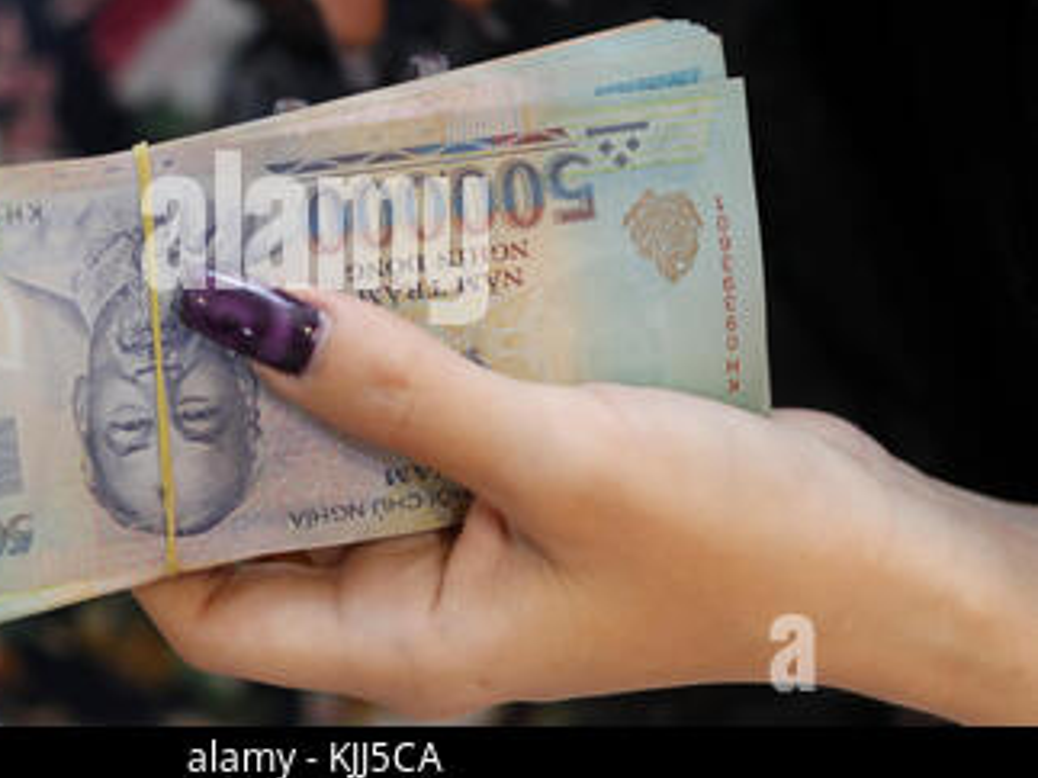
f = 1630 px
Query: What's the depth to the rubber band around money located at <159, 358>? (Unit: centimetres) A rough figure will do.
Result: 25 centimetres
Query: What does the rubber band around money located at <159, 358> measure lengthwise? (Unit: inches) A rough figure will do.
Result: 3 inches
